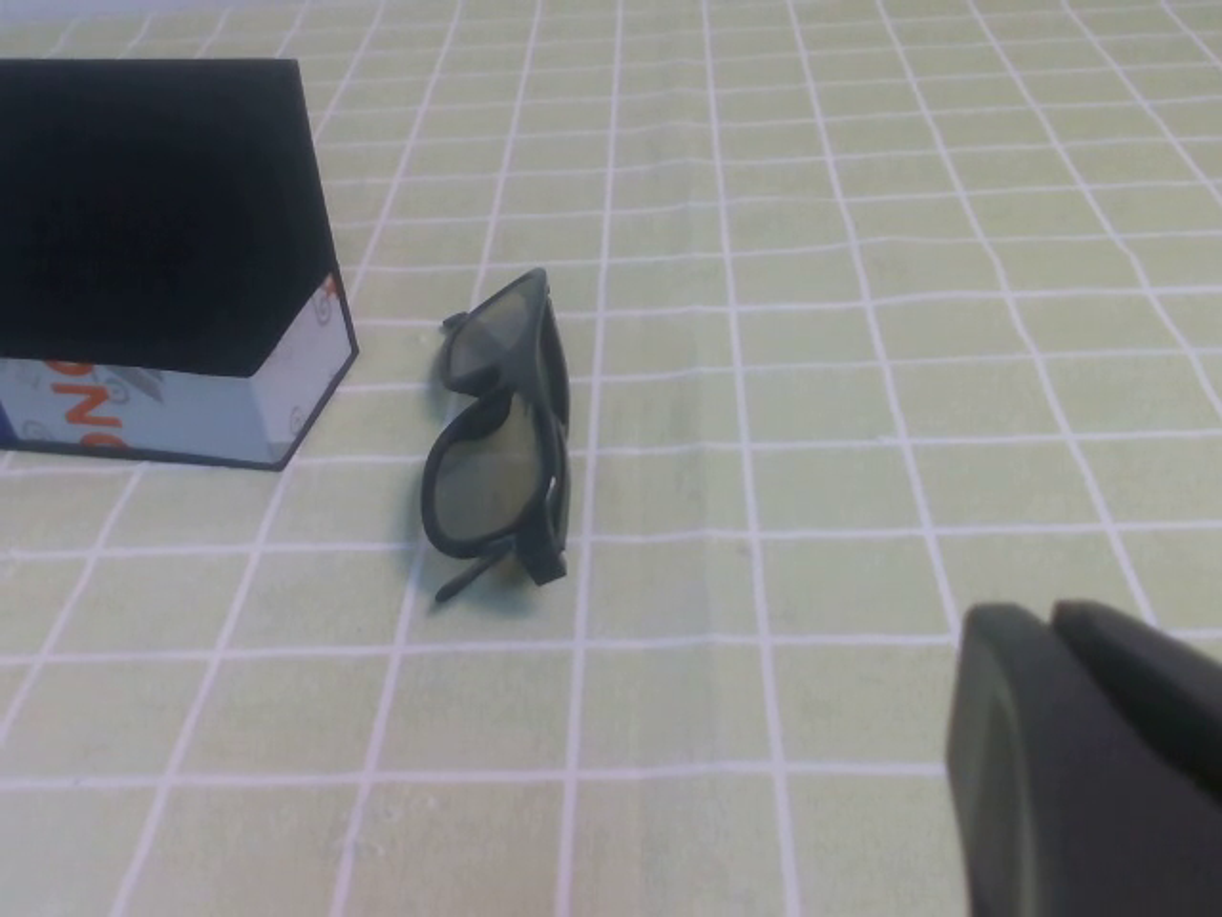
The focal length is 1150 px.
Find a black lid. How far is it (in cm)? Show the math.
Pixel: (167, 243)
Edges: (168, 62), (168, 369)
Apparent span = 369 - 62 = 307 px
Physical span: about 9.4 cm
Depth = focal length * physical span / apparent span = 1150 * 9.4 / 307 = 35.2 cm
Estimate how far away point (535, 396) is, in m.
0.355
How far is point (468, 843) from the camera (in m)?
0.267
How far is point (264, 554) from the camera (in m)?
0.347
